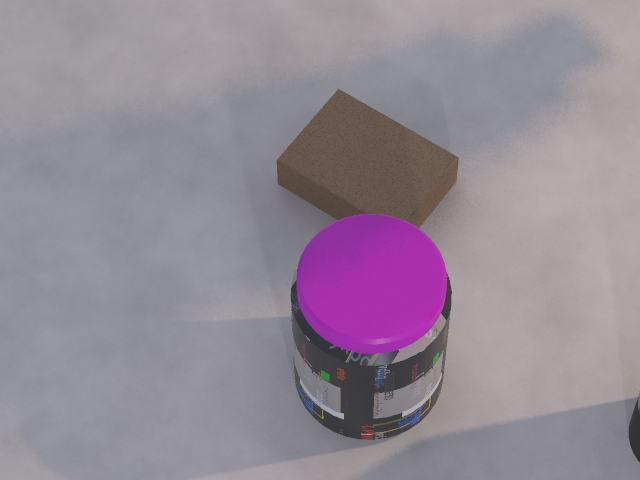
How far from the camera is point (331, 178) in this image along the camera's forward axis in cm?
111.5

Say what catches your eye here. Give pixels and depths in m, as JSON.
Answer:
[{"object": "jar", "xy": [370, 326], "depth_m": 0.956}]

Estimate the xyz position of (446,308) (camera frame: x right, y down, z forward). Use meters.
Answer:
(0.070, 0.038, 0.982)

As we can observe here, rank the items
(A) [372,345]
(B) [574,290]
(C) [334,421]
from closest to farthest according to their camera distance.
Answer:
(A) [372,345] < (C) [334,421] < (B) [574,290]

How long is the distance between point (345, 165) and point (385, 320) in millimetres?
186

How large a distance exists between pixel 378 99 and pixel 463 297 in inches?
6.24

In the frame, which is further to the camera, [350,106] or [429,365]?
[350,106]

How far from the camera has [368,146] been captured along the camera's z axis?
112.7 centimetres

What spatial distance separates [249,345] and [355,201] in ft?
0.364

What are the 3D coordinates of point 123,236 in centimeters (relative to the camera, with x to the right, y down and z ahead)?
(-12.4, -0.2, 112.9)

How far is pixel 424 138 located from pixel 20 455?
1.045 ft

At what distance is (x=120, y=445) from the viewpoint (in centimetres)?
105.5

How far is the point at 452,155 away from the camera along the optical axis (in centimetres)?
112.3

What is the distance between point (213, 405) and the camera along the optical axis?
1.067 meters

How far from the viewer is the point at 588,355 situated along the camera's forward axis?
1.083m

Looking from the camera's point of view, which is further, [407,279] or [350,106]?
[350,106]

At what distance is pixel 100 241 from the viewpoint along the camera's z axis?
112.7 cm

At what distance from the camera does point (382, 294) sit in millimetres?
966
